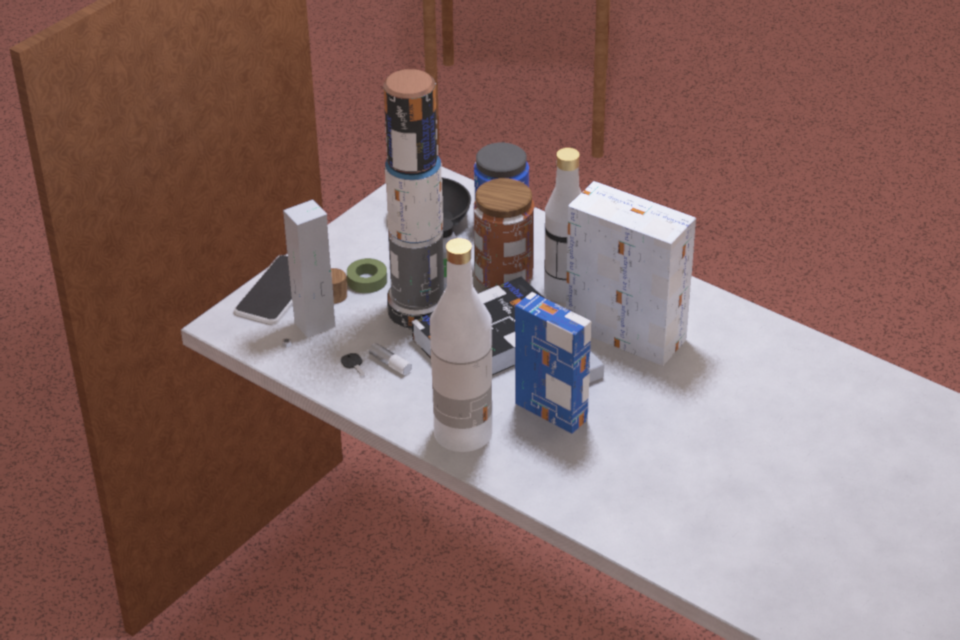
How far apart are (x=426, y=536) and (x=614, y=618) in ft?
1.26

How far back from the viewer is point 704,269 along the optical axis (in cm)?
396.2

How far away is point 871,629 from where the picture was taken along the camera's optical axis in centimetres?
214.3

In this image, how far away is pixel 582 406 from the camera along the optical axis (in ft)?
7.86

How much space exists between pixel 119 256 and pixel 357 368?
486mm

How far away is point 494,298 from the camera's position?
101.20 inches

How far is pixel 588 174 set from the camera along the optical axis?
13.913 ft

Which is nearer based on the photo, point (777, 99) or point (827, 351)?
point (827, 351)

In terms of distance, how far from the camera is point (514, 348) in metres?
2.49

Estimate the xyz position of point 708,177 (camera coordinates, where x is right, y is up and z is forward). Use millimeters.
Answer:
(519, 324, 4226)

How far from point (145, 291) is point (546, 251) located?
0.67 metres

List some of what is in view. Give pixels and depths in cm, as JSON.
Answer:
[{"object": "can", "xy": [414, 203], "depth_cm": 243.9}]

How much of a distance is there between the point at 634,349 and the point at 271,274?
21.12 inches

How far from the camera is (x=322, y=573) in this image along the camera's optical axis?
3.30 metres

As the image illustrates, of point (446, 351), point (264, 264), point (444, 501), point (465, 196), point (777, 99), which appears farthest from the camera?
point (777, 99)

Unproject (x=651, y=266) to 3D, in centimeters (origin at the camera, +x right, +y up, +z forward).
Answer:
(22.3, 6.9, 241.7)

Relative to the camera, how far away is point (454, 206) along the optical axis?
277.9cm
